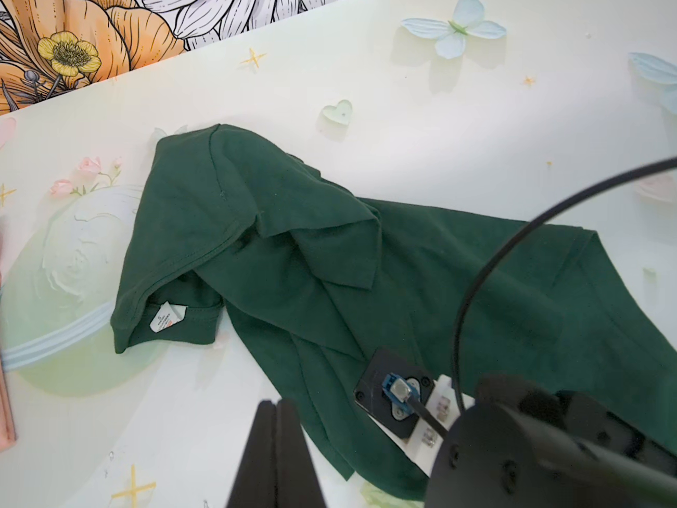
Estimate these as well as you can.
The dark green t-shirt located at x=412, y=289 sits 31.5 centimetres from the camera.
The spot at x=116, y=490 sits 25.2 centimetres from the camera.
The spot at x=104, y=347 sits 28.4 centimetres from the camera.
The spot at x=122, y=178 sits 34.5 centimetres from the camera.
